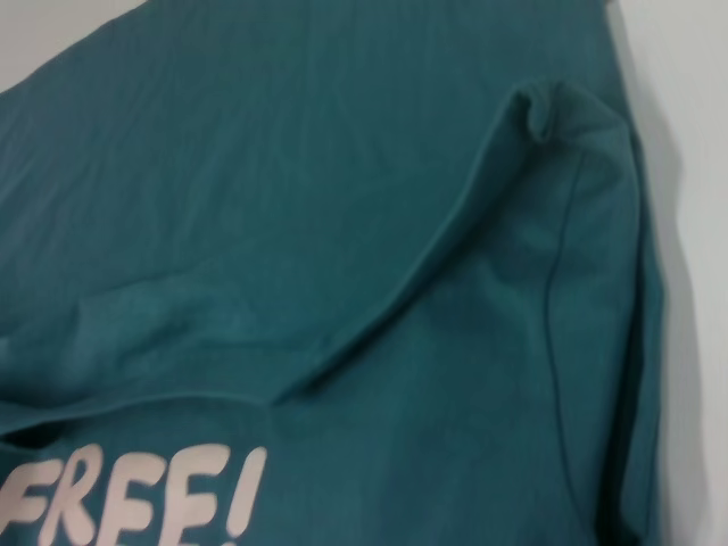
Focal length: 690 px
**Question:** When you look at this photo, can you tell me which of the two, pixel (291, 262) or pixel (217, 41), is positioned farther away from the camera that took it?
**Answer:** pixel (217, 41)

**Question:** Along the viewing direction, how far away is pixel (69, 175) in cm?
**Answer:** 49.2 cm

**Question:** What depth would a depth sensor at the camera report for pixel (60, 215) in cm?
**Answer:** 47.7 cm

**Question:** Along the viewing direction, how far away is pixel (271, 195) in cm?
**Answer:** 36.8 cm

**Question:** What's the range from the camera to pixel (473, 48) in cm?
**Answer:** 33.1 cm

**Question:** Please tell me the depth of pixel (432, 107) as seen from the camera. Give it in cm.
**Answer:** 33.0 cm

